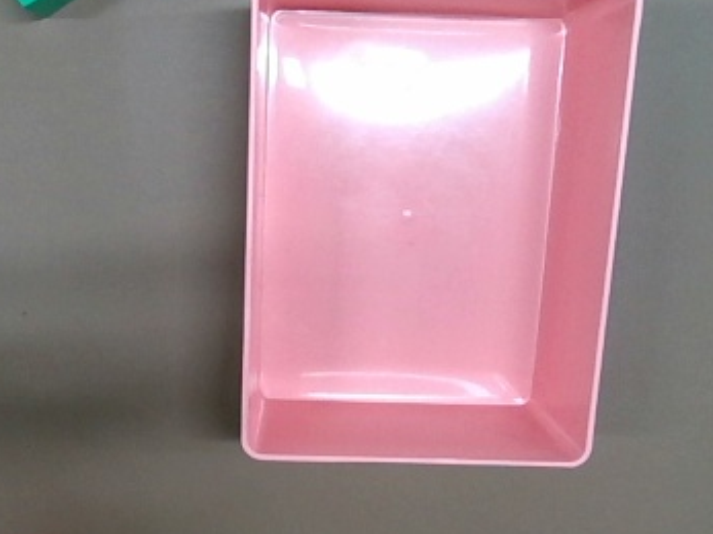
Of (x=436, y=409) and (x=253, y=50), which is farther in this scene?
(x=436, y=409)

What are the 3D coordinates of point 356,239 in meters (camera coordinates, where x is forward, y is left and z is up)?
(0.615, 0.001, 0.021)

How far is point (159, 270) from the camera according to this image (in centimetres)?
60.6

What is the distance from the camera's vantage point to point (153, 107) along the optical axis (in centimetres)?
58.6

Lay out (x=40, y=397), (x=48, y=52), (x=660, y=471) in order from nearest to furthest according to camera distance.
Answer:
1. (x=48, y=52)
2. (x=40, y=397)
3. (x=660, y=471)

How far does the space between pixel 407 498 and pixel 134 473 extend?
0.226 m

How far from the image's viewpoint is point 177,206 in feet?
1.966

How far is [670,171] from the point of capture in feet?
2.076

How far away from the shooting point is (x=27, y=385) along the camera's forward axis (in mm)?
610

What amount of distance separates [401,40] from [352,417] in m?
0.283

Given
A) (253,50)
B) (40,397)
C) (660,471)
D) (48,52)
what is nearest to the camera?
(253,50)

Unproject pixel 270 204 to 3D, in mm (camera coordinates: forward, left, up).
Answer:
(604, 67, 47)

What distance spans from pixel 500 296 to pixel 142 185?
0.289 m

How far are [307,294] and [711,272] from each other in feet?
1.036

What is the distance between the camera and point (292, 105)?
593mm

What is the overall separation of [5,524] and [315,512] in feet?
0.852

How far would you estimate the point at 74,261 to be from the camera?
1.961ft

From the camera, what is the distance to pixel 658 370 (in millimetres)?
659

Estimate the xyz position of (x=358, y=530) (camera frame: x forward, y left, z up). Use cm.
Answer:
(65.7, -0.1, -22.0)

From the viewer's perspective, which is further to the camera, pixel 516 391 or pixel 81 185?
pixel 516 391

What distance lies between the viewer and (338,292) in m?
0.621

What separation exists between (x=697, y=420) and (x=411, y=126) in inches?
13.16
